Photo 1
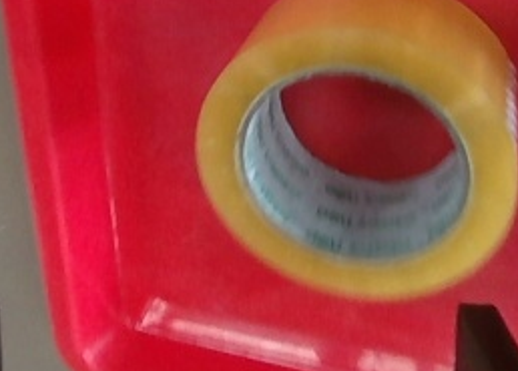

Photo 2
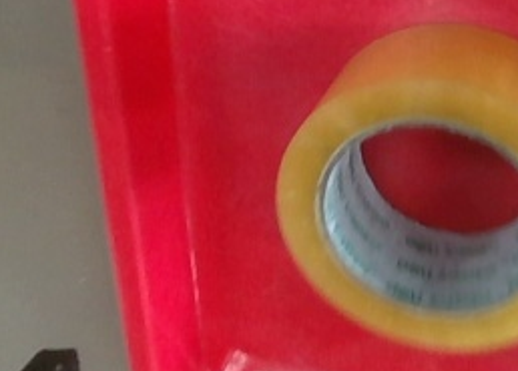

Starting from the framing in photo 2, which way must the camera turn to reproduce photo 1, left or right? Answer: right
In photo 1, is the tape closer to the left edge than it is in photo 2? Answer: yes
